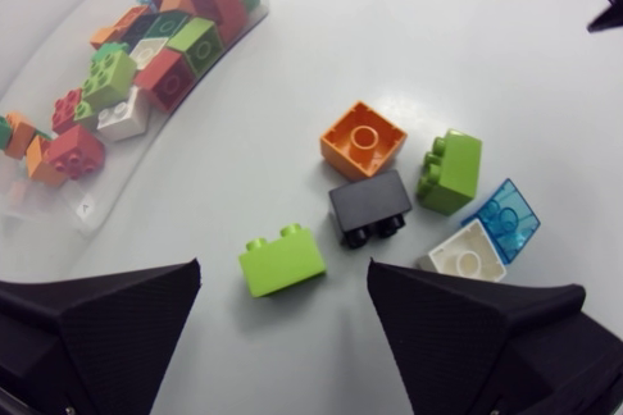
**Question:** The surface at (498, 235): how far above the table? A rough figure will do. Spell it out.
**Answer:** nineteen millimetres

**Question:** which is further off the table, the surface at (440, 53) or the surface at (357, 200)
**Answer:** the surface at (357, 200)

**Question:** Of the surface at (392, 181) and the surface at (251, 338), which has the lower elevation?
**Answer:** the surface at (251, 338)

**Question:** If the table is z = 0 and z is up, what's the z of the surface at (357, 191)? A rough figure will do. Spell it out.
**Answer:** thirty-one millimetres

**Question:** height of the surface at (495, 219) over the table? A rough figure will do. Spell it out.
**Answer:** nineteen millimetres

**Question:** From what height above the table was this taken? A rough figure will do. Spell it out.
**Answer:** one hundred forty-five millimetres

